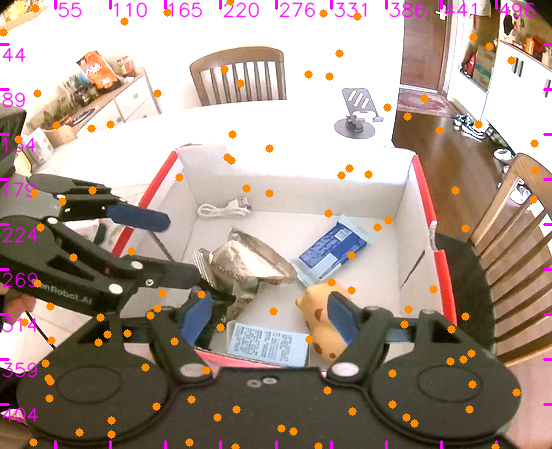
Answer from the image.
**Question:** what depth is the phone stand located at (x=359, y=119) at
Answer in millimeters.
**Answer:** 397 millimeters

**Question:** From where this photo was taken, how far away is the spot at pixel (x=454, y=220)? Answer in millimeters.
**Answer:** 1206 millimeters

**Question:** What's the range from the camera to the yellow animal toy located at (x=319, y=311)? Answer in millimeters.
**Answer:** 212 millimeters

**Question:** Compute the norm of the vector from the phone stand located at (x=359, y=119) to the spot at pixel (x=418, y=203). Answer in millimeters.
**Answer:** 251 millimeters

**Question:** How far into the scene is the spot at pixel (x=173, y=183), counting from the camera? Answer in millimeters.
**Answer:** 290 millimeters

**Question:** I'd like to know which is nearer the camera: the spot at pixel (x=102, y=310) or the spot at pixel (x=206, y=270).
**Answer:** the spot at pixel (x=102, y=310)

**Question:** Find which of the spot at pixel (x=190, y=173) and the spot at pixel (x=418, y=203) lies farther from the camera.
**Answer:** the spot at pixel (x=190, y=173)

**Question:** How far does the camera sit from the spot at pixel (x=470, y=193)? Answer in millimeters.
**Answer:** 1301 millimeters

